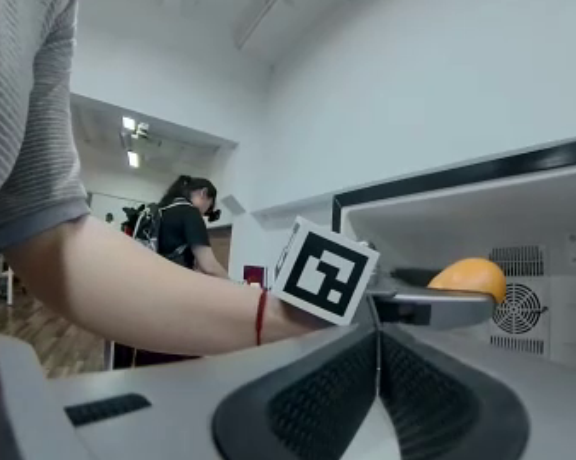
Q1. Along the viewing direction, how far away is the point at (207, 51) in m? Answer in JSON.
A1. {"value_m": 2.24}

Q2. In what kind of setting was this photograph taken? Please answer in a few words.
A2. An indoor room with white walls

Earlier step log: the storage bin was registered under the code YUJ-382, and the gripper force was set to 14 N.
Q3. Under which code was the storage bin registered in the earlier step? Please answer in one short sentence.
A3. The storage bin was registered under the code YUJ-382.

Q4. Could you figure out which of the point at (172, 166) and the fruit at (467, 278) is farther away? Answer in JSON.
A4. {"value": "point at (172, 166)"}

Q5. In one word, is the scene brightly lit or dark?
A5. Bright

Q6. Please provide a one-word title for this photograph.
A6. Robotics

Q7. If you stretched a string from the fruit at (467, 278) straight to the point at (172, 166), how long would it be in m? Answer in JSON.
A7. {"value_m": 4.81}

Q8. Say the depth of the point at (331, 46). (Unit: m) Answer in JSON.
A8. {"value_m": 1.67}

